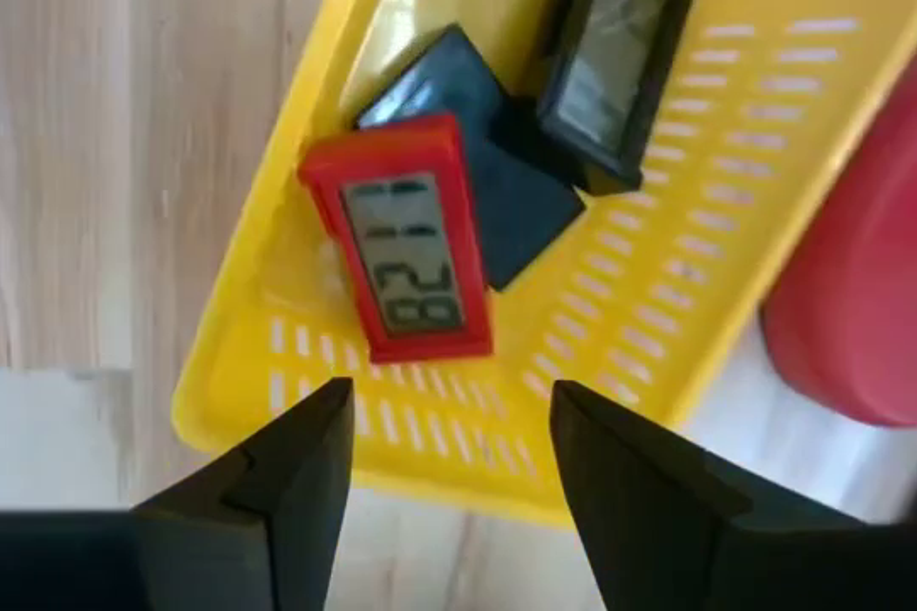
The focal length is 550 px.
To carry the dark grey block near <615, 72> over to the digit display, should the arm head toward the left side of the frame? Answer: yes
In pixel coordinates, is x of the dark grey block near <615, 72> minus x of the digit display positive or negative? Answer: positive
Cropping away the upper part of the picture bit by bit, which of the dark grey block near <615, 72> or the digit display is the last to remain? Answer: the digit display
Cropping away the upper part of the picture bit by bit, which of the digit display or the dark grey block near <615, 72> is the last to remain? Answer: the digit display
